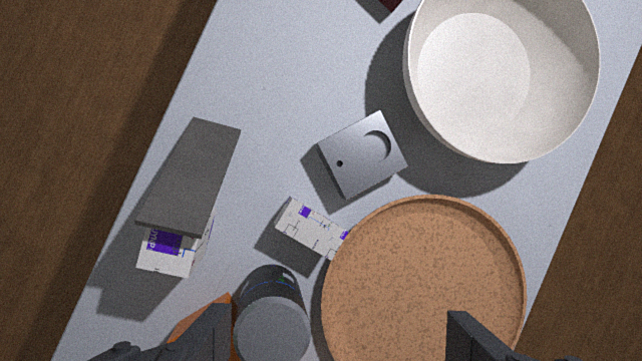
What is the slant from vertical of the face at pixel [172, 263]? ~90°
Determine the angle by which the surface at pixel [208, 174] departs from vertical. ~42°
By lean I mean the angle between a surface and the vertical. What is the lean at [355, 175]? ~90°
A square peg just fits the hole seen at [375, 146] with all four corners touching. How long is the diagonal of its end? ~0.035 metres
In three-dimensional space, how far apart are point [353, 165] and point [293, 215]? ~0.084 metres
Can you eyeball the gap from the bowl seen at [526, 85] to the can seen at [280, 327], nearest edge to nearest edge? ~0.213 metres
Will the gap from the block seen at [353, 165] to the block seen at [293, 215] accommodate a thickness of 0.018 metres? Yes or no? yes
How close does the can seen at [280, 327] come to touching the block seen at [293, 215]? ~0.037 metres
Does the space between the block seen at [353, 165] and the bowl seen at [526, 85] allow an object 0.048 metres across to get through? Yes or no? no
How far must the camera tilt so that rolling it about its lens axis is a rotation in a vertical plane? ~82°
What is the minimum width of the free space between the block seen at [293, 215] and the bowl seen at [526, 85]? ~0.137 metres
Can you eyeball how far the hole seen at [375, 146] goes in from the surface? ~0.009 metres
